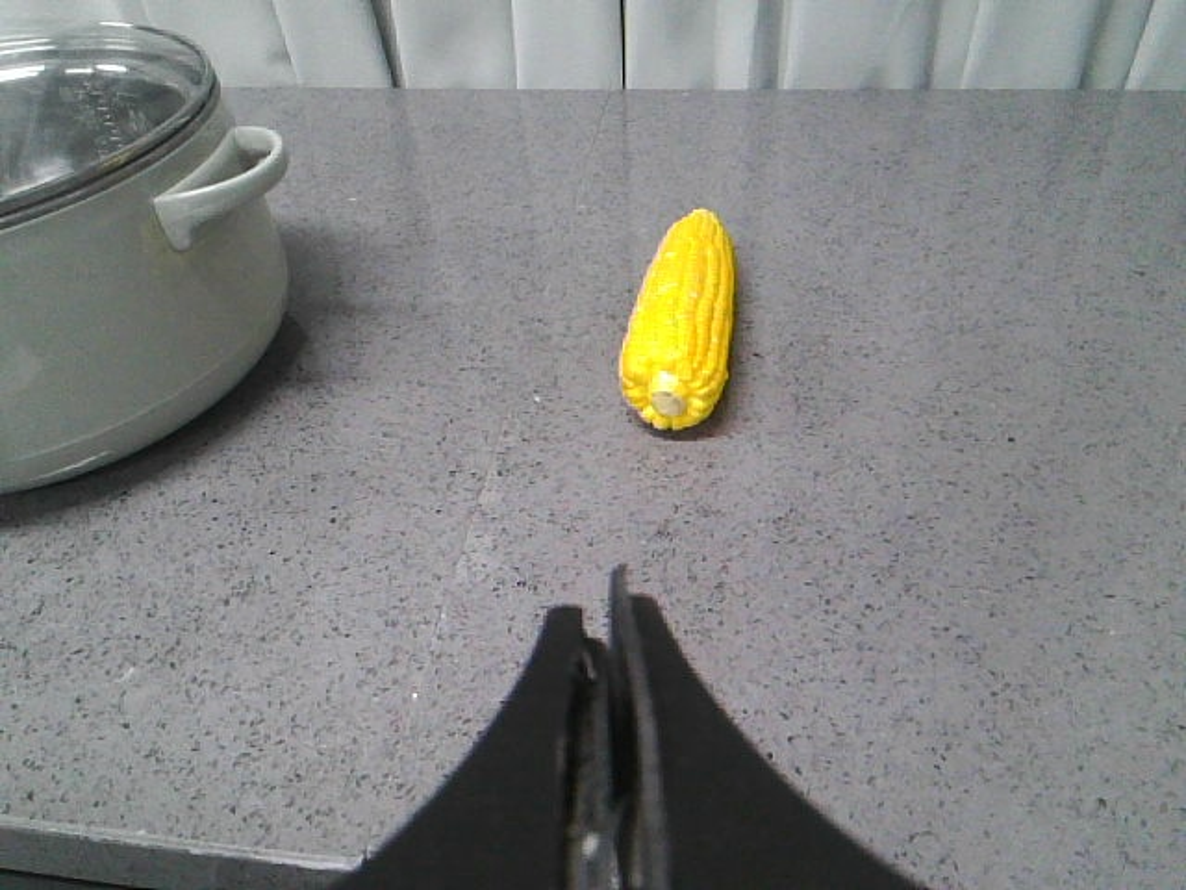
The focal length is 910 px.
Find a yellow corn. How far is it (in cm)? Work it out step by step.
Location: (673, 366)
Endpoints: (633, 314), (731, 324)
Apparent size = √((731 − 633)² + (324 − 314)²) = 99 px
Actual size ≈ 4.8 cm
Distance = focal length × actual size ÷ apparent size = 910 × 4.8 ÷ 99 = 44.1 cm
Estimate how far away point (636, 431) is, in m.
0.437
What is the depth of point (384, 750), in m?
0.318
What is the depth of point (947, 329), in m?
0.486
